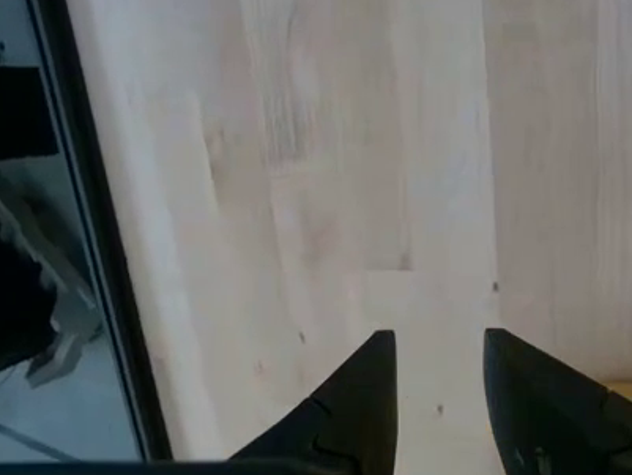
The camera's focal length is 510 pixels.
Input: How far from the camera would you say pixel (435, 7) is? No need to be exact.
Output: about 23cm
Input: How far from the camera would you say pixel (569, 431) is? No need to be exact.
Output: about 6cm
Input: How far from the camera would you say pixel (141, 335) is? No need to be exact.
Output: about 44cm
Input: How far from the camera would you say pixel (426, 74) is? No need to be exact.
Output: about 25cm
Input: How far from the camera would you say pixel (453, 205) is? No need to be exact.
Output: about 25cm
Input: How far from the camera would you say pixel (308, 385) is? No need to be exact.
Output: about 35cm
